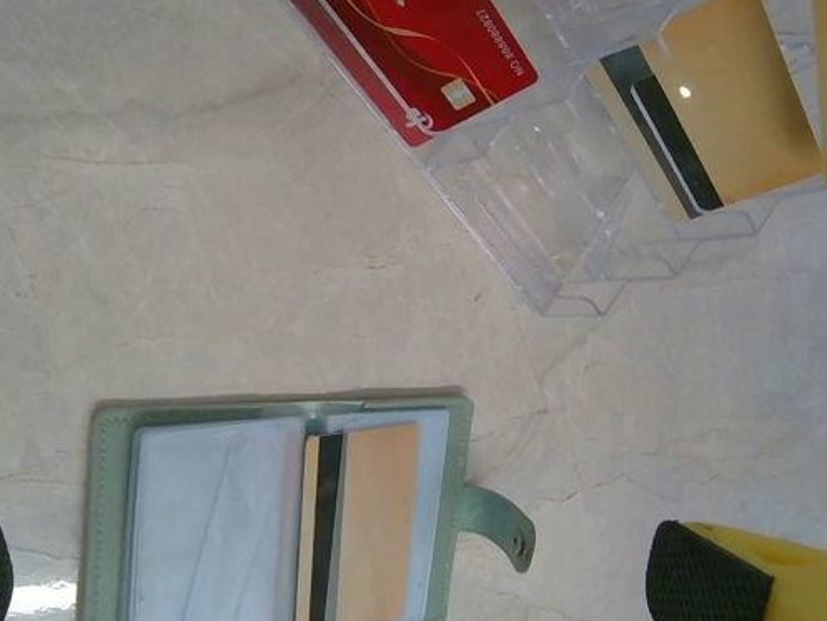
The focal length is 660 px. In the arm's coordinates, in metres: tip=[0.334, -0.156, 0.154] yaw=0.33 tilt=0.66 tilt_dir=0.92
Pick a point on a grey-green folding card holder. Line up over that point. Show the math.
Grey-green folding card holder: at (471, 508)
Spot straight below the gripper: (95, 385)
Gap right in the picture ≈ 0.159 m
Gap up in the picture ≈ -0.076 m
Picture right, in the arm's axes = (cos(yaw), sin(yaw)) = (cos(0.33), sin(0.33)) = (0.946, 0.324)
Picture up, in the arm's axes = (-sin(yaw), cos(yaw)) = (-0.324, 0.946)
Move = gap right × picture right + gap up × picture up = 0.159 × (0.946, 0.324) + (-0.076) × (-0.324, 0.946) = (0.175, -0.020) m
Goal = tip + move = (0.334, -0.156) + (0.175, -0.020) = (0.509, -0.176) m
Distance to move = √(0.175² + (-0.020)²) = 0.176 m
Lined up already (within 0.02 m)? 0.176 ≥ 0.02, so no
